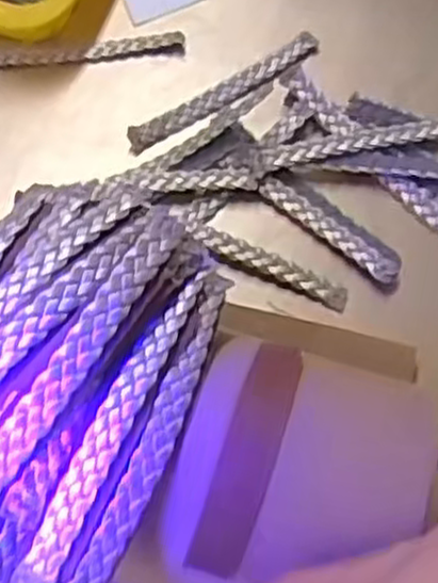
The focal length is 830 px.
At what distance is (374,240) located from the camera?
45.5 cm

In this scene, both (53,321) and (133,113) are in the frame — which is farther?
(133,113)

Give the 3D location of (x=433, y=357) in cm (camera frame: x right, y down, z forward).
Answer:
(10.8, 3.3, 43.9)

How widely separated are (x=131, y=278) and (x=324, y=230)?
0.625 feet

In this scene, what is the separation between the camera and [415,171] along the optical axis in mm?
471

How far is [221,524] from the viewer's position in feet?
1.069

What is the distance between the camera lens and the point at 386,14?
526 mm

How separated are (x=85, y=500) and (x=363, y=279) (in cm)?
22.3

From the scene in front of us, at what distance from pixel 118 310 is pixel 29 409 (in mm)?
45

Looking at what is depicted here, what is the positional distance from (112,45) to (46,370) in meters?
0.292

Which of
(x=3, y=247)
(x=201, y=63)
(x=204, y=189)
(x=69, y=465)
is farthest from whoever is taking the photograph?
(x=201, y=63)

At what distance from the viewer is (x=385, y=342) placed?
0.432 meters

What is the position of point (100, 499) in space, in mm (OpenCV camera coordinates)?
(-40, 70, 285)

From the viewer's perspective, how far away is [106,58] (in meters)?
0.507

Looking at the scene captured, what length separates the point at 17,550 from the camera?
0.289 m

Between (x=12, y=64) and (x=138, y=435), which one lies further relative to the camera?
(x=12, y=64)

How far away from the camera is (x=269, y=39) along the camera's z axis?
521mm

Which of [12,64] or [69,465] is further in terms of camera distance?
[12,64]

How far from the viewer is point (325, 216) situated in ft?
1.518

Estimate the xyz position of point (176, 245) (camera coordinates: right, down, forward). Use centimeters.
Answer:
(-1.6, -1.8, 31.5)

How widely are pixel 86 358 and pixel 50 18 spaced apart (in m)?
0.276

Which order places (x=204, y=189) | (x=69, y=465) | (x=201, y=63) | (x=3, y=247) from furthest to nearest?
1. (x=201, y=63)
2. (x=204, y=189)
3. (x=3, y=247)
4. (x=69, y=465)

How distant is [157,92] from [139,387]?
0.258m
